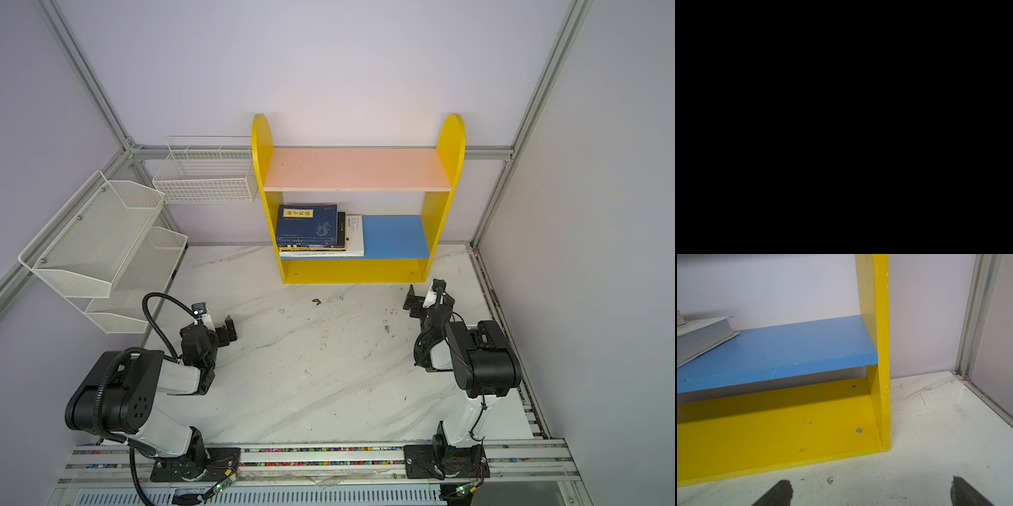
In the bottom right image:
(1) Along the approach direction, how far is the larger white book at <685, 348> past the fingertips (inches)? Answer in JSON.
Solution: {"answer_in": 5.2}
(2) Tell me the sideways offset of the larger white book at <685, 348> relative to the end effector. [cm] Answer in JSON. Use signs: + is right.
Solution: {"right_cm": -20.8}
